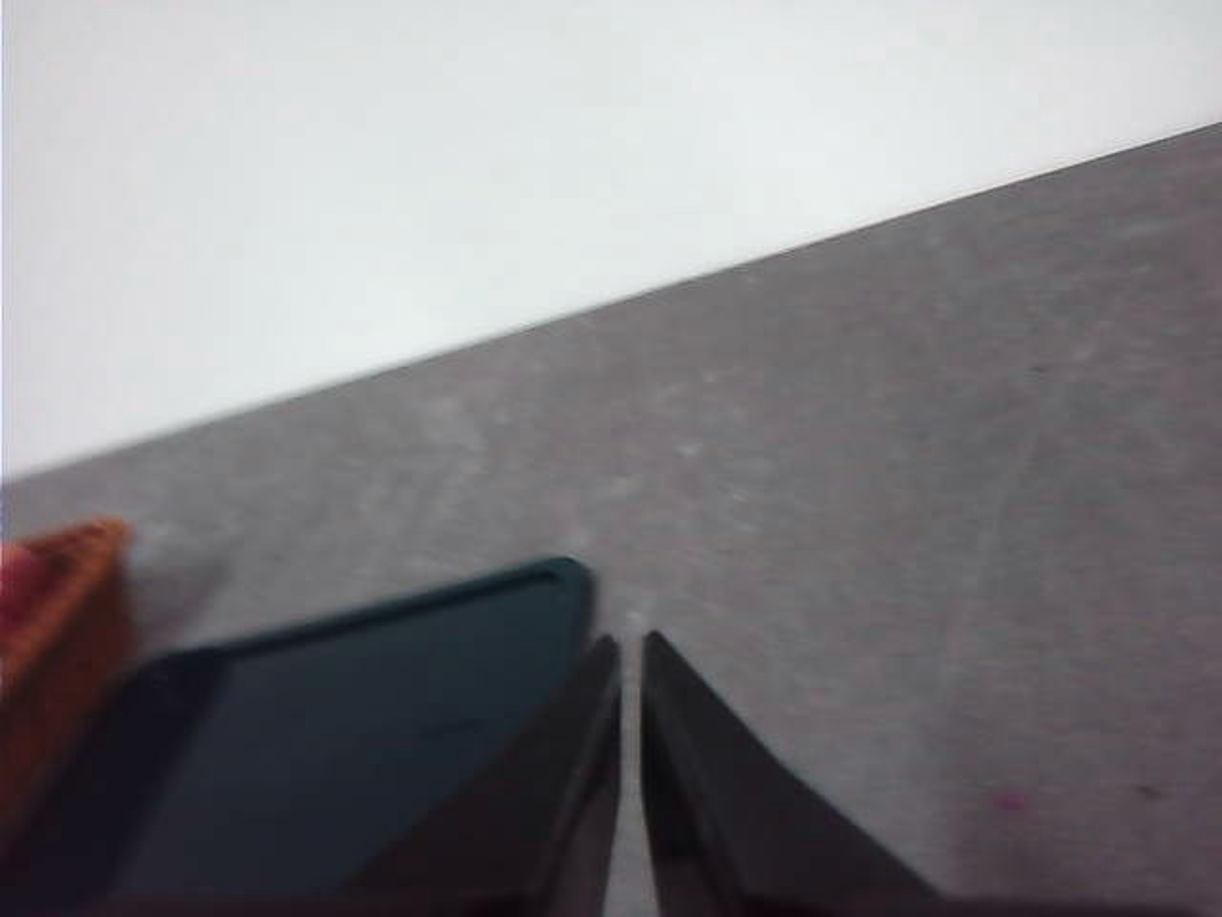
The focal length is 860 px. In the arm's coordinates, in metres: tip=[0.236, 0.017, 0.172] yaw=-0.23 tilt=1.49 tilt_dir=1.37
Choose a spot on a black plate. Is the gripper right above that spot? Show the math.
Black plate: pixel (337, 755)
Going straight down, the gripper lands: below the picture
Error right in the picture ≈ -0.180 m
Error up in the picture ≈ 0.172 m
Picture right, in the arm's axes = (cos(yaw), sin(yaw)) = (cos(-0.23), sin(-0.23)) = (0.974, -0.228)
Picture up, in the arm's axes = (-sin(yaw), cos(yaw)) = (0.228, 0.974)
Move = error right × picture right + error up × picture up = -0.180 × (0.974, -0.228) + 0.172 × (0.228, 0.974) = (-0.136, 0.209) m
Target = tip + move = (0.236, 0.017) + (-0.136, 0.209) = (0.100, 0.226) m
Length of the move = √((-0.136)² + 0.209²) = 0.249 m
Lined up (within 0.02 m)? 0.249 ≥ 0.02, so no
